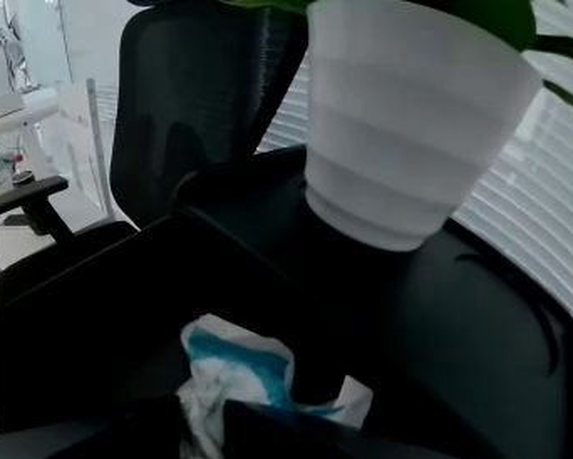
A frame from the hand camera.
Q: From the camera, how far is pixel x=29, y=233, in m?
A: ~0.559 m
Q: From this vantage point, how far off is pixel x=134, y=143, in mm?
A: ~503 mm
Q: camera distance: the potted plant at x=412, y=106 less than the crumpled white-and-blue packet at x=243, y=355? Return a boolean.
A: true
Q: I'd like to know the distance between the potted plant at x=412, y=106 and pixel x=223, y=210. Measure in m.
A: ~0.095 m
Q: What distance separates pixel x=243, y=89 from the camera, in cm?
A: ~35.3 cm
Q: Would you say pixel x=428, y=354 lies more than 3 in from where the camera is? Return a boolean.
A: true
